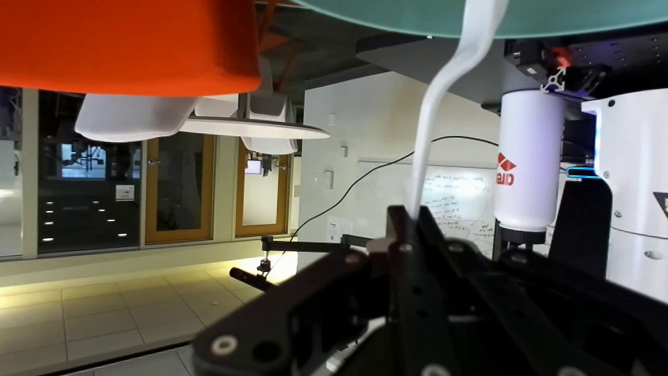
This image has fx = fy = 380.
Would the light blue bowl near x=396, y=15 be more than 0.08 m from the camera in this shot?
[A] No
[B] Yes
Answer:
B
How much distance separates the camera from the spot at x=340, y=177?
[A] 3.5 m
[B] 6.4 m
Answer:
A
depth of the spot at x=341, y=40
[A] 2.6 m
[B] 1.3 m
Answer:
A
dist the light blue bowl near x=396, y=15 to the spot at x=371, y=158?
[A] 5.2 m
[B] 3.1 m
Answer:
B
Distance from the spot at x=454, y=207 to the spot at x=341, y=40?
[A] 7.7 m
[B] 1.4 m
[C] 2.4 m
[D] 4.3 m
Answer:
B
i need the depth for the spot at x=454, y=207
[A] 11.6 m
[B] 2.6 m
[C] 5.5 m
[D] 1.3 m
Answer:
B
